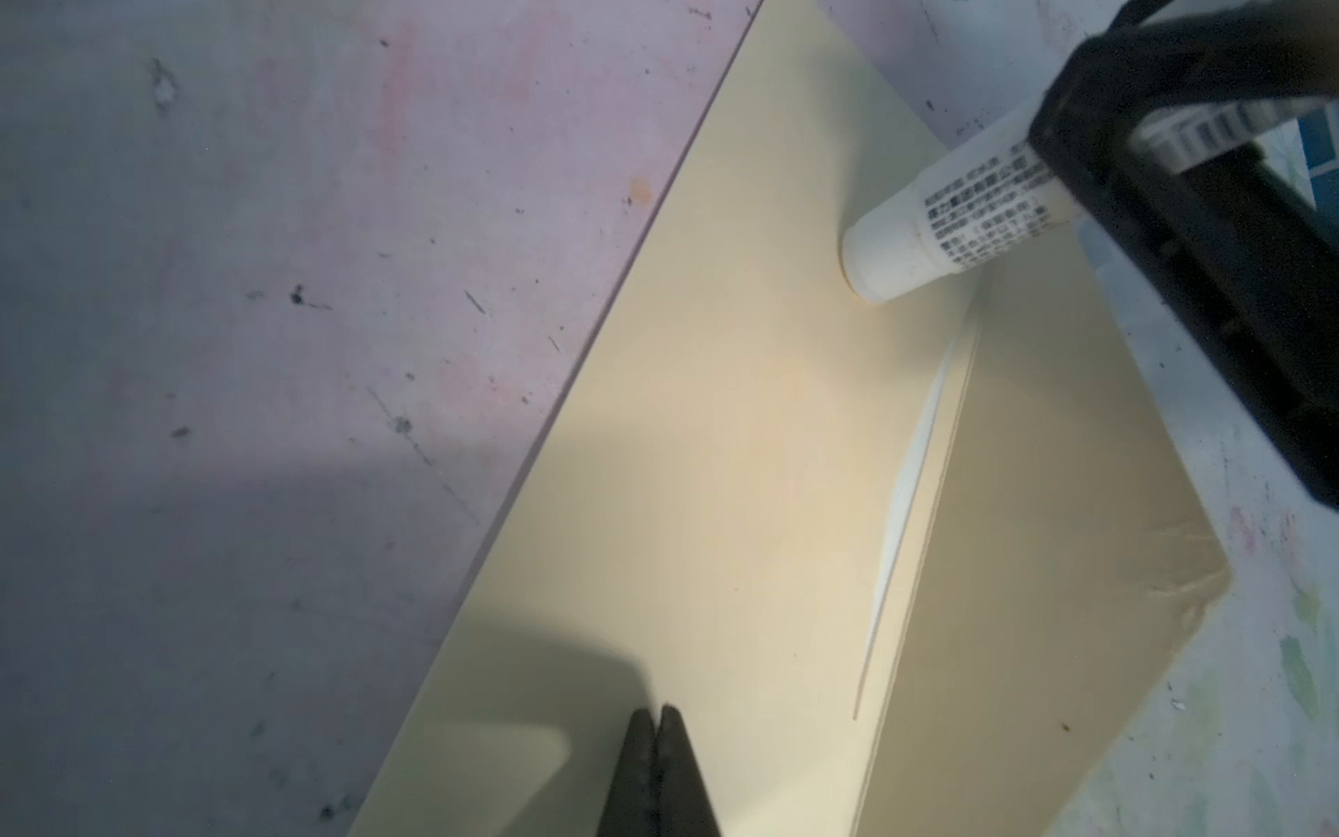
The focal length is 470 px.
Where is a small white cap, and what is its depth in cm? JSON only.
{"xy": [890, 266], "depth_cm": 12.3}
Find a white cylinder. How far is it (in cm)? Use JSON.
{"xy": [987, 196], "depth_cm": 10.0}
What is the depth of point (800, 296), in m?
0.13
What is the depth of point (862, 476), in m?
0.13
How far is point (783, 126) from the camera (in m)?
0.13
